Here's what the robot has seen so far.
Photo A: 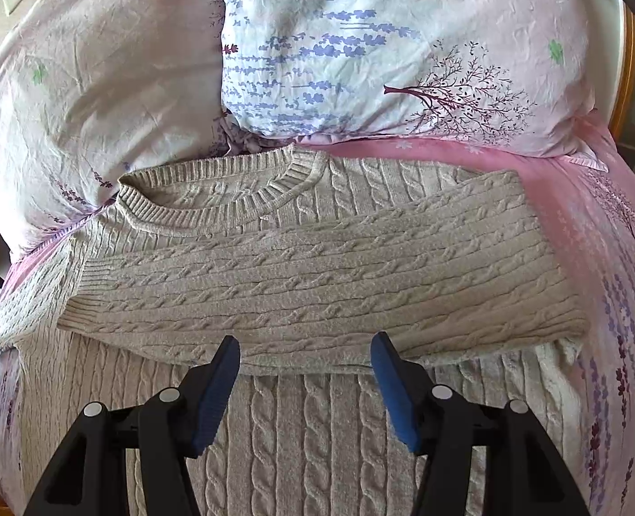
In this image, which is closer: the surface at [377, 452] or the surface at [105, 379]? the surface at [377, 452]
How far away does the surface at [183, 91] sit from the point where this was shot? approximately 8.2 inches
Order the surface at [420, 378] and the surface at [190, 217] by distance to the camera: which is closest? the surface at [420, 378]
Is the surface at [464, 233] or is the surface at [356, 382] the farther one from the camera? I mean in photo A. the surface at [464, 233]
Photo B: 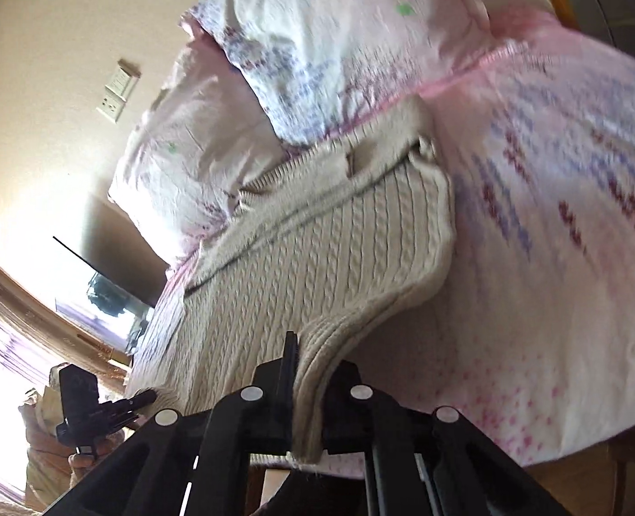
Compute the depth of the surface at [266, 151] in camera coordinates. approximately 19.7 inches
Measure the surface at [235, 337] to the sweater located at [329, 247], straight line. approximately 5.8 inches
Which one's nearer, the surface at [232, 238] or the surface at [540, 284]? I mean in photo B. the surface at [540, 284]
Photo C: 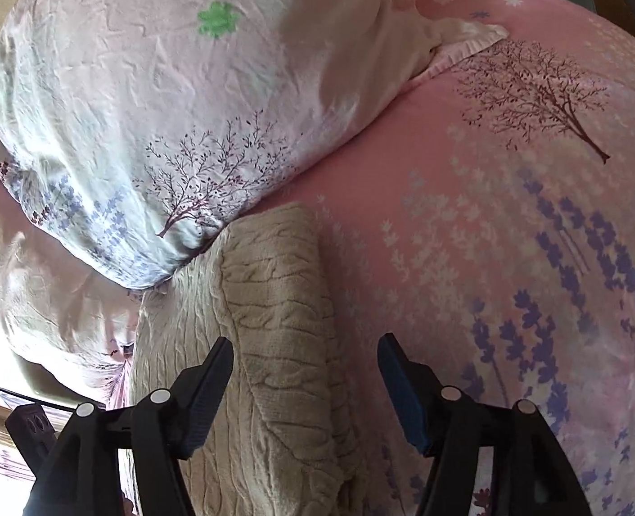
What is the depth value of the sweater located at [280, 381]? approximately 4.5 inches
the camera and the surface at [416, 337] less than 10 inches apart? yep
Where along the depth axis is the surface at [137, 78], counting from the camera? approximately 4.6 inches
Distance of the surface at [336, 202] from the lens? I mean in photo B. approximately 12.5 inches
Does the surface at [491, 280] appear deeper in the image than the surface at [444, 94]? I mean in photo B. nope
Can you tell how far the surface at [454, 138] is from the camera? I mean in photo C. approximately 5.4 inches
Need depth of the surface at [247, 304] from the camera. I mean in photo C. approximately 5.8 inches
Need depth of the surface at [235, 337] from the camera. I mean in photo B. approximately 11.8 inches
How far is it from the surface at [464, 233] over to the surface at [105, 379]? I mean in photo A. approximately 11.0 inches
